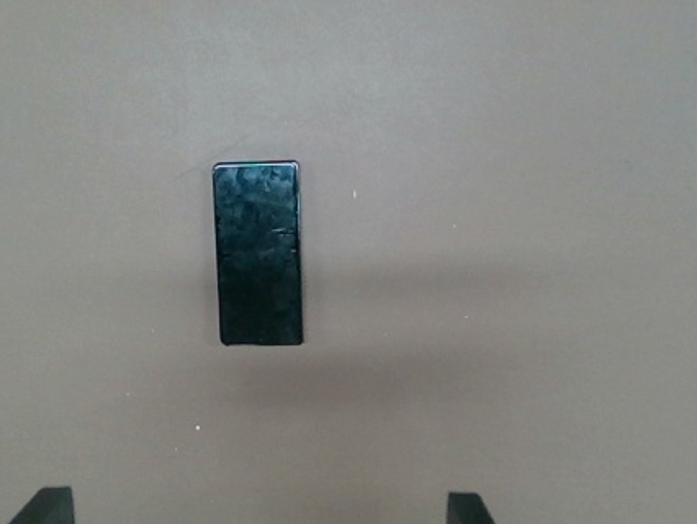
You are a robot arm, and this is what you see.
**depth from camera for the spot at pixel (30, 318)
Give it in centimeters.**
Roughly 53.8 centimeters from the viewpoint.

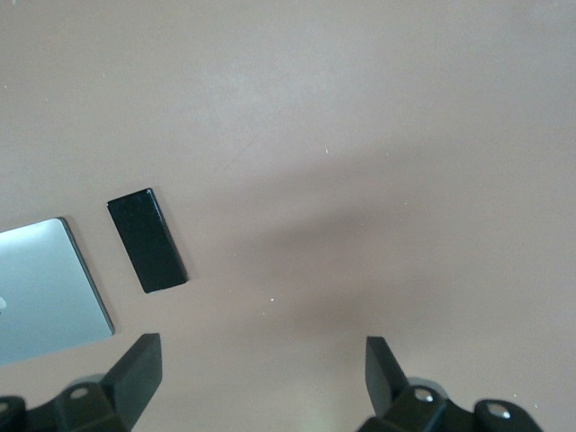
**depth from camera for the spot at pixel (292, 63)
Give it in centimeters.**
Roughly 48.0 centimeters from the viewpoint.

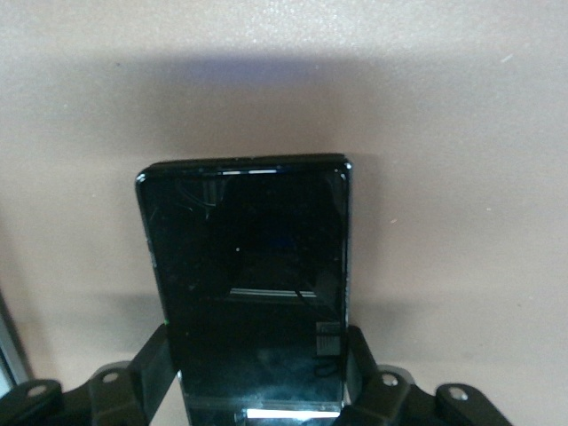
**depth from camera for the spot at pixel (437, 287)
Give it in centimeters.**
Roughly 13.3 centimeters from the viewpoint.

